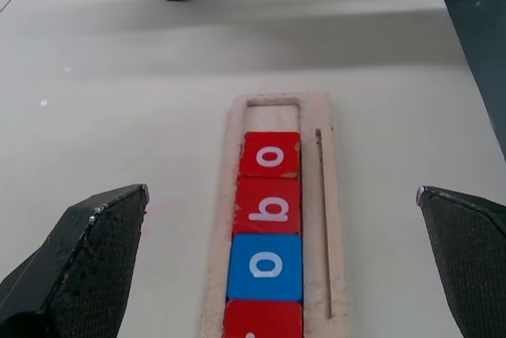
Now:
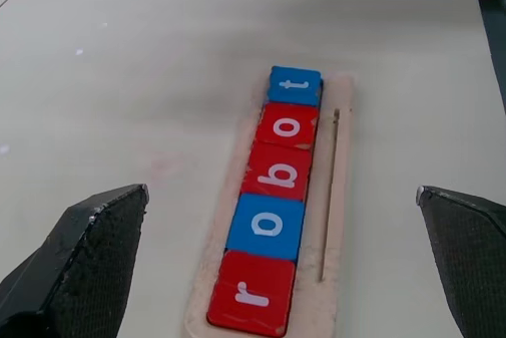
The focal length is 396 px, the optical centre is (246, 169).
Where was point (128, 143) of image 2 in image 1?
hidden
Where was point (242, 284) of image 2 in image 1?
[250, 335]
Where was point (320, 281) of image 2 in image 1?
[330, 318]
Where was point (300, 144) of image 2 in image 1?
[286, 173]
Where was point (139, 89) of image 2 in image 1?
[114, 139]
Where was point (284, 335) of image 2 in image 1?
out of view
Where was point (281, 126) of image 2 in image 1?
[264, 156]
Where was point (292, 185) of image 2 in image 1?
[285, 218]
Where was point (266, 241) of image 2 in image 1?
[267, 283]
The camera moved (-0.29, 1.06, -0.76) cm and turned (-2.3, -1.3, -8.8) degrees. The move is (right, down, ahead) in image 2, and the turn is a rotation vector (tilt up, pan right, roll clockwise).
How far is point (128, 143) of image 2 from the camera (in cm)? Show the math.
Match in image 1: hidden, so can't triangulate
Depth ≈ 21.8 cm
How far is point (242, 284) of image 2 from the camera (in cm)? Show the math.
Match in image 1: (250, 335)
Lens distortion: small
Without the rotation = (250, 335) rotated by (2.3, 1.3, 8.8) degrees = (235, 316)
Disparity in y = 316 − 284 = 32 px
Pixels from centre = 316 − 169 = 147 px
Depth = (focal length × move down − pixels from centre × move ahead) / disparity = (396 × 1.06 − 147 × (-0.76)) / 32 = (419.76 − (-111.72)) / 32 = 531.48 / 32 = 16.6 cm
